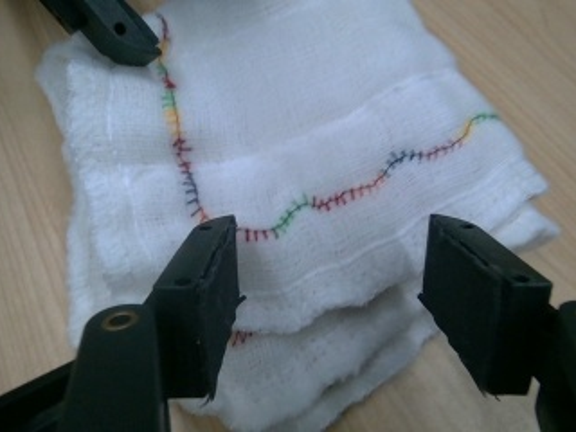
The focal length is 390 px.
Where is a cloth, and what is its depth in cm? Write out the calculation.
Location: (305, 121)
Endpoints: (69, 237), (541, 177)
Span in the image = sqrt((541 - 69)^2 + (237 - 177)^2) = 476 px
True span ≈ 14.5 cm
Depth = focal length * true span / span in the image = 390 * 14.5 / 476 = 11.9 cm
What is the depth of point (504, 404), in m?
0.116
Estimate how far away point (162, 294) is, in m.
0.063
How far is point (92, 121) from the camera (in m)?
0.117
